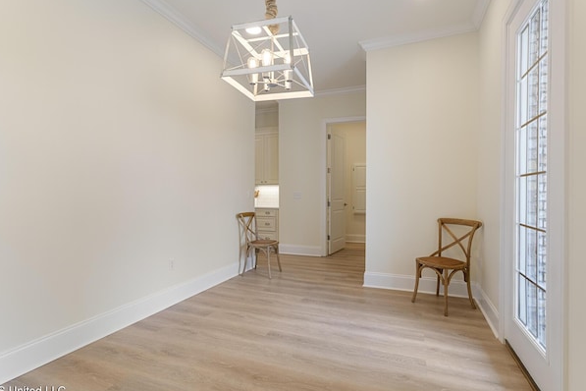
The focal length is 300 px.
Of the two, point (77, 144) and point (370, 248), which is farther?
point (370, 248)

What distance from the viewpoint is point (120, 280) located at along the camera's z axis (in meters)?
2.61

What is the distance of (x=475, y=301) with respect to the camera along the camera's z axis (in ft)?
10.5

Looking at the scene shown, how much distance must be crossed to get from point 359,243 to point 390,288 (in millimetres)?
3519

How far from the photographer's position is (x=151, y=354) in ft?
7.13

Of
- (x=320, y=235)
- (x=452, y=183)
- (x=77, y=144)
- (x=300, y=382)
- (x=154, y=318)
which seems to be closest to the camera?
(x=300, y=382)

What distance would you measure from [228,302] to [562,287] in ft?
9.10

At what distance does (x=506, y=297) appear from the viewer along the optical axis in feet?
7.54

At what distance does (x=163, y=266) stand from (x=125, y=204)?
787 millimetres

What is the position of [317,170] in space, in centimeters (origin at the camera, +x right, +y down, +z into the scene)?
(47, -47, 573)

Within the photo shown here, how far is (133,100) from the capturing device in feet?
9.03

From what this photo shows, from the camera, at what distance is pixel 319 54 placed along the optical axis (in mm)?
4107

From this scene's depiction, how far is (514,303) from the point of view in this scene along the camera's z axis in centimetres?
220

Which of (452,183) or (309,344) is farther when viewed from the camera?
(452,183)

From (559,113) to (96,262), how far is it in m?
3.20

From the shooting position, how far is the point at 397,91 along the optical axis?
3.65m

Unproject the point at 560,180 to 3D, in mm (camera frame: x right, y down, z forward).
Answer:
(1322, -75, 1483)

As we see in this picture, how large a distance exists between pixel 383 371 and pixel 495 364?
2.57 feet

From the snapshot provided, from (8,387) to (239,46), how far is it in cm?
378

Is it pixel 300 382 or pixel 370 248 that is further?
pixel 370 248

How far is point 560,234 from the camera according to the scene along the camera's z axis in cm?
147

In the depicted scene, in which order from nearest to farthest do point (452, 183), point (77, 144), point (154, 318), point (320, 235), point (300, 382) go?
point (300, 382) → point (77, 144) → point (154, 318) → point (452, 183) → point (320, 235)

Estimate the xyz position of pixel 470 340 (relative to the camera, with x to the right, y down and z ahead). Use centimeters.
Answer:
(141, 115, 236)
